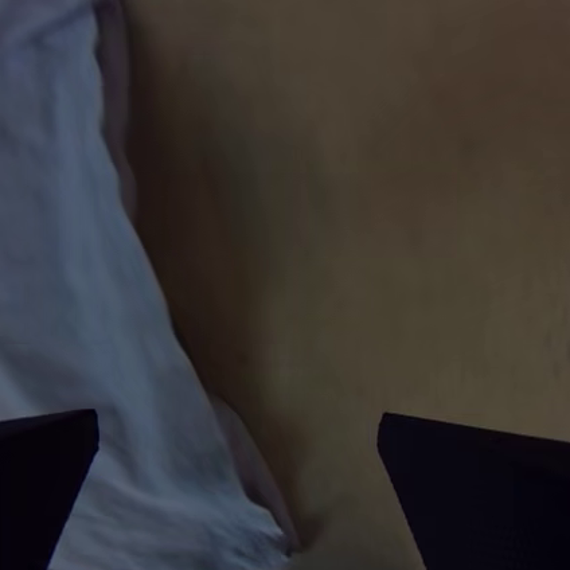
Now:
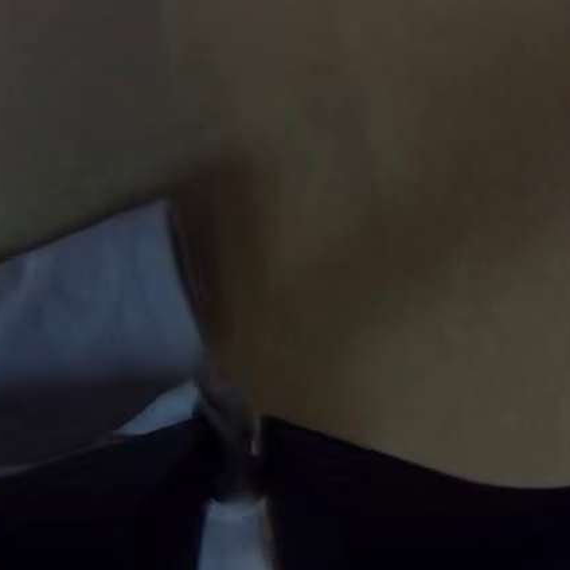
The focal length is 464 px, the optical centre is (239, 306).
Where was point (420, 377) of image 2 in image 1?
out of view
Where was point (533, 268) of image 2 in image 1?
out of view
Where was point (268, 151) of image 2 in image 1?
out of view
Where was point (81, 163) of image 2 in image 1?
out of view
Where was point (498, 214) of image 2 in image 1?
out of view
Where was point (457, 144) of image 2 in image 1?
out of view
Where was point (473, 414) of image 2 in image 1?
out of view
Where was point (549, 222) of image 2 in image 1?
out of view
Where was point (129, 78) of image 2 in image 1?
out of view
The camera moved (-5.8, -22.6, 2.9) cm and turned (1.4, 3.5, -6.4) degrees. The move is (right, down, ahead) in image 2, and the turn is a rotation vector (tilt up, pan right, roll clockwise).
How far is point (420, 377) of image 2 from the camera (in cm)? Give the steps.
Match in image 1: out of view, so can't triangulate
Depth by eye ≈ 14.5 cm
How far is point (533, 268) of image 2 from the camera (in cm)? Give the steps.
Match in image 1: out of view, so can't triangulate
Depth by eye ≈ 14.2 cm
